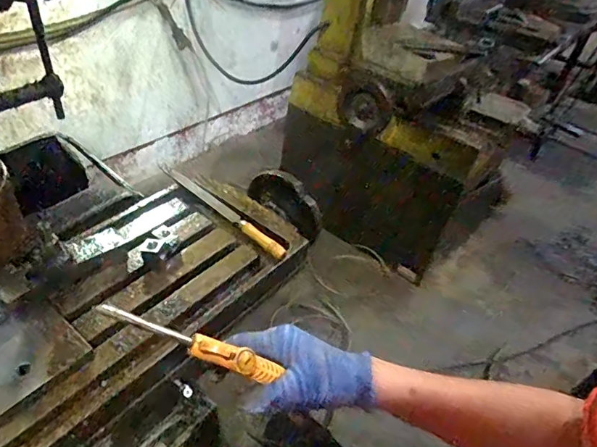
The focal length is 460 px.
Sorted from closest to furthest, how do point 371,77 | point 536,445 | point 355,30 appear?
point 536,445 → point 371,77 → point 355,30

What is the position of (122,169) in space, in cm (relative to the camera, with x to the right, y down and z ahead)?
(-78.5, -24.3, 197.5)

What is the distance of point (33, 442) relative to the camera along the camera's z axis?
433 mm

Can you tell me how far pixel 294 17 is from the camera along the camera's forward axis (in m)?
2.564

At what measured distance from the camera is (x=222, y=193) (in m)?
0.743

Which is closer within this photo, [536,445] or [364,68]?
[536,445]

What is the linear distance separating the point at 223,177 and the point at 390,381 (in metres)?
2.137

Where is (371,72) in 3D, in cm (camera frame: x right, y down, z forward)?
(18.5, -39.8, 125.0)

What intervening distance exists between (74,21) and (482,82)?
4.260 feet

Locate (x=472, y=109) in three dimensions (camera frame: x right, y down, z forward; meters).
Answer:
(0.490, -0.329, 1.419)

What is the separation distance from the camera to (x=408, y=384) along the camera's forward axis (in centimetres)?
42.2

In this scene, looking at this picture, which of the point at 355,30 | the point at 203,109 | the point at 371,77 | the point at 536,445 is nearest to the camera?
the point at 536,445

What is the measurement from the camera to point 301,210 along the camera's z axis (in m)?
0.789

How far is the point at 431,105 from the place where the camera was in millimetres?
1374

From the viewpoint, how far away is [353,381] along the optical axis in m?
0.404

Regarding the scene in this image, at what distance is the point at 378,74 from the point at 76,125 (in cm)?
115.5

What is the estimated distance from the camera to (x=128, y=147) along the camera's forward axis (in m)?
1.955

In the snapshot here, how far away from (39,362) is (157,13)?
1.611 metres

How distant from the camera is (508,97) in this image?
150.0cm

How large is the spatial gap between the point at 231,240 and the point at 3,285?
30.8cm

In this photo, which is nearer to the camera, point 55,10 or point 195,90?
point 55,10

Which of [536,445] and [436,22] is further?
[436,22]

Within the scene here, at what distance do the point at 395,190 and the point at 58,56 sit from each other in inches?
48.78
